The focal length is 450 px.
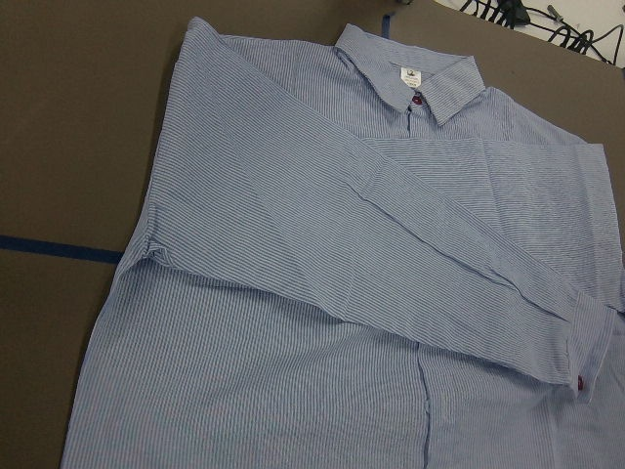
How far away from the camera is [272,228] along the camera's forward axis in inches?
15.36

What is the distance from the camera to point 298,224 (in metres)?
0.40

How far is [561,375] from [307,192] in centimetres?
28.5

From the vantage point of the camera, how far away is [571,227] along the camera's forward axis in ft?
1.69

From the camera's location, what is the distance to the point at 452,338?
411 millimetres

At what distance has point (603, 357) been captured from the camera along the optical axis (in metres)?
0.44

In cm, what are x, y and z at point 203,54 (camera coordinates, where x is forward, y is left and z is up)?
(42.9, 10.3, 17.3)

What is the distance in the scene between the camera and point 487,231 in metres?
0.47

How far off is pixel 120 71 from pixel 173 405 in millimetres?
289

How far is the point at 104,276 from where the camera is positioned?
1.117 ft

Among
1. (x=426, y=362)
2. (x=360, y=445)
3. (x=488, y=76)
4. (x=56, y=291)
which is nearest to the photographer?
(x=56, y=291)

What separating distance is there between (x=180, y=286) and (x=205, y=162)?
112mm

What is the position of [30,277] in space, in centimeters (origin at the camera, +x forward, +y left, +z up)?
(32.3, 20.1, -2.9)

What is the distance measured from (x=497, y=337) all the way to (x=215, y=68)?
0.37 metres

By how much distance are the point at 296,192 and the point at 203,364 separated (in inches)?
6.67

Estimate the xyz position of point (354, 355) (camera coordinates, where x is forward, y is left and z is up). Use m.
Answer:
(0.378, -0.035, -0.098)

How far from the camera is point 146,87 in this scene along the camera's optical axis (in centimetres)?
40.9

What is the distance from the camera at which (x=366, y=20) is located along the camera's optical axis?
533 millimetres

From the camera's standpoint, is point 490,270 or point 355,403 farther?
point 490,270

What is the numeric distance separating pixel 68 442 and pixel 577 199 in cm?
55.7

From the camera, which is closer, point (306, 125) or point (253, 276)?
point (253, 276)

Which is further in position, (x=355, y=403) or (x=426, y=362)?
(x=426, y=362)

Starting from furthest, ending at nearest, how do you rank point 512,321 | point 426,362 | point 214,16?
point 214,16 > point 512,321 > point 426,362
